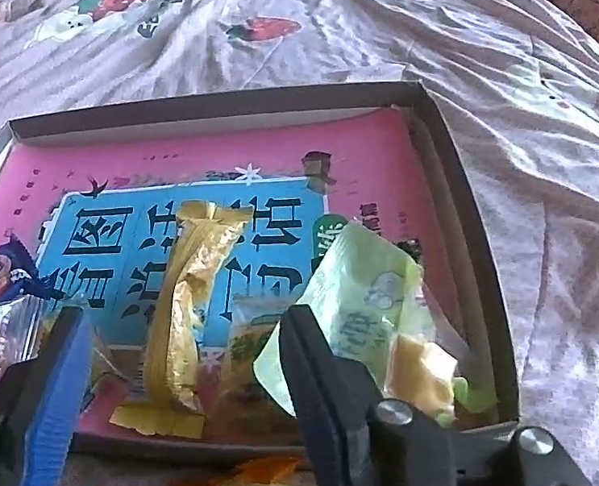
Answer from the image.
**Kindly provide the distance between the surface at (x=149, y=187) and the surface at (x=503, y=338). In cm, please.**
about 22.0 centimeters

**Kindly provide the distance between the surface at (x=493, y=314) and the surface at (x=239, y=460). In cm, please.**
about 11.6 centimeters

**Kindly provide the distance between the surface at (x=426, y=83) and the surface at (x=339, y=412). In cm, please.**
about 33.2 centimeters

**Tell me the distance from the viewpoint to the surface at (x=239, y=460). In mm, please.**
about 165 millimeters

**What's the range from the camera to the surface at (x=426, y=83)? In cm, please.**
about 36.5 centimeters

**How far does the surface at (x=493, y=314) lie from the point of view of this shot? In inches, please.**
about 7.8 inches

